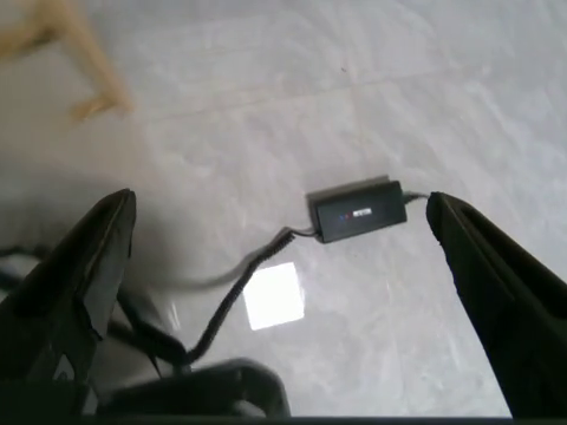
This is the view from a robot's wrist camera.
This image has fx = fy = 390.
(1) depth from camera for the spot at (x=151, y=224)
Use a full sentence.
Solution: Measured from the camera, the spot at (x=151, y=224) is 79.1cm away.
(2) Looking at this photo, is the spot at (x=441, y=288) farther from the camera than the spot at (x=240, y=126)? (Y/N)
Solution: Y
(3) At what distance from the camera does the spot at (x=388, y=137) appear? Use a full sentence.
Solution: The scene depth at the spot at (x=388, y=137) is 89.2cm.
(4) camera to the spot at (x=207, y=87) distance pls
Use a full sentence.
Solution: In camera coordinates, the spot at (x=207, y=87) has a depth of 80.0cm.
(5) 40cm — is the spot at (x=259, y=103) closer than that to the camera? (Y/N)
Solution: N
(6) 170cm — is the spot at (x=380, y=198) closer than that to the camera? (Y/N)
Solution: Y
